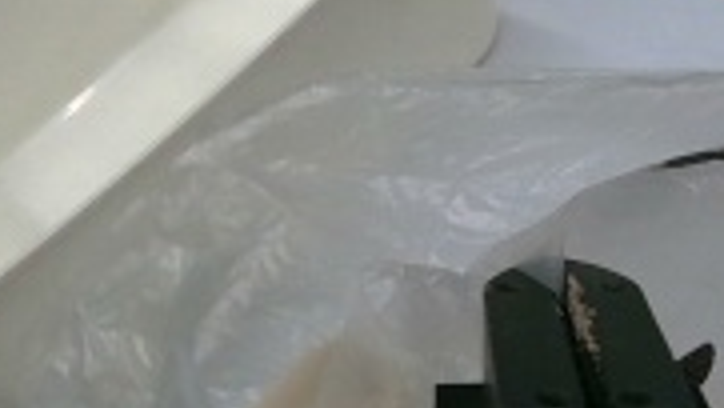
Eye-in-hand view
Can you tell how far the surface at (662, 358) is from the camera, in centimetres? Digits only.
8.0
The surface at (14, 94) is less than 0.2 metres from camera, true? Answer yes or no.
no
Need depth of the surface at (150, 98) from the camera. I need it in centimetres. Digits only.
44.6
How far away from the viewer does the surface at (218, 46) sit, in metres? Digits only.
0.454
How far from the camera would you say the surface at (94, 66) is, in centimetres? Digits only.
46.5
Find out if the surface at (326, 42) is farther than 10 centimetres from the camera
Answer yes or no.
yes
